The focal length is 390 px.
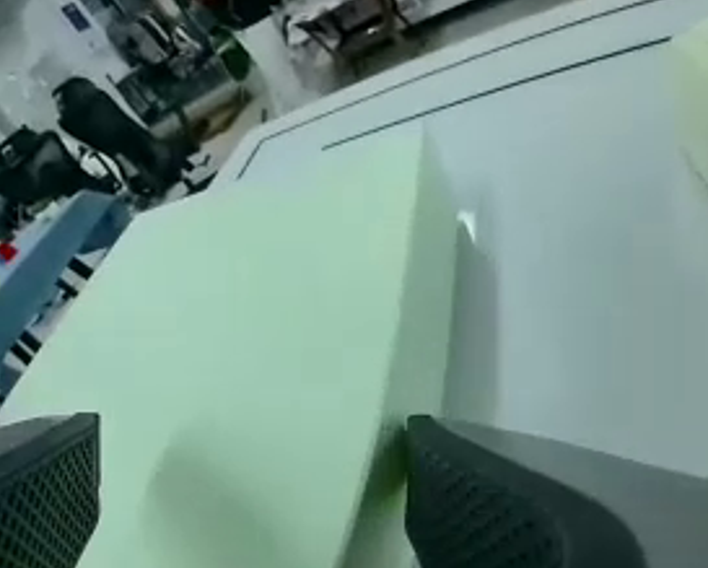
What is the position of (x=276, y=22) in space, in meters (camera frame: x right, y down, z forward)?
(-0.417, -1.621, 2.084)

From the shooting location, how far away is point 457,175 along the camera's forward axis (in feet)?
0.815

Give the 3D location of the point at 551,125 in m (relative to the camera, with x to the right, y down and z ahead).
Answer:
(0.126, -0.093, 0.231)

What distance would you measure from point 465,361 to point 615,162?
131mm

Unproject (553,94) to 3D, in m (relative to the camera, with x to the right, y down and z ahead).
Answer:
(0.141, -0.122, 0.247)

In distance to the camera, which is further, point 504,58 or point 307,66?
point 307,66

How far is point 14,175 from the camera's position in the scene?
5.186 feet

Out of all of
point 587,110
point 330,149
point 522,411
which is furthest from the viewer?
point 330,149

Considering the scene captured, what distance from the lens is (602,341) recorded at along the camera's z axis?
0.150 metres

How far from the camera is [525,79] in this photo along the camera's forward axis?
27.1cm

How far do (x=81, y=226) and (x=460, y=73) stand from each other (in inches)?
52.63

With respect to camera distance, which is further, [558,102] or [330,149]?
[330,149]

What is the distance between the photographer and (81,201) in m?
1.165

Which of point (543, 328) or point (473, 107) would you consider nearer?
point (543, 328)

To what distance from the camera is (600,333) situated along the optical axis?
0.152m

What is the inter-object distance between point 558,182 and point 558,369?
10.4cm

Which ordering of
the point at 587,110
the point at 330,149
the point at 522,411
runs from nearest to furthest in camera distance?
1. the point at 522,411
2. the point at 587,110
3. the point at 330,149

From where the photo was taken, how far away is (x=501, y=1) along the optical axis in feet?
7.556

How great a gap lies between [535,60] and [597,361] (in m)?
0.244

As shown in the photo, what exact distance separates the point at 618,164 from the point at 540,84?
105 mm

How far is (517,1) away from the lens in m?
2.201

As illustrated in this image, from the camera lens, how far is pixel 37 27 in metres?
3.102

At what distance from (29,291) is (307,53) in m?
2.025
